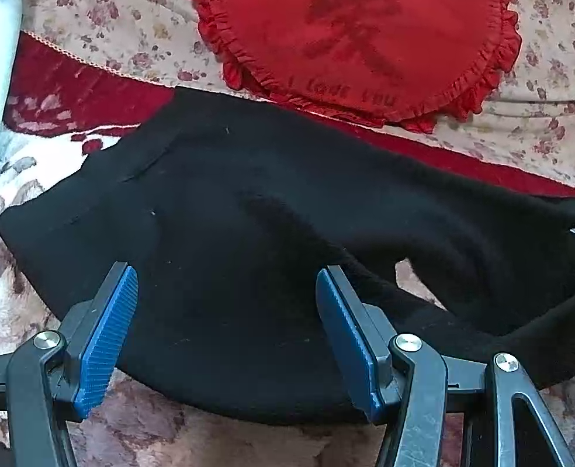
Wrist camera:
Input: Find the depth of pixel (422, 146). Round it. Reply in plain English.
Output: Depth: 37 centimeters.
Input: Does pixel (7, 346) appear closer to the camera than pixel (70, 52) in this picture? Write 1 for yes and 0 for no.
Output: 1
Input: Depth check: is pixel (257, 258) in front of pixel (328, 137) from the camera's point of view? Write 1 for yes and 0 for no.
Output: 1
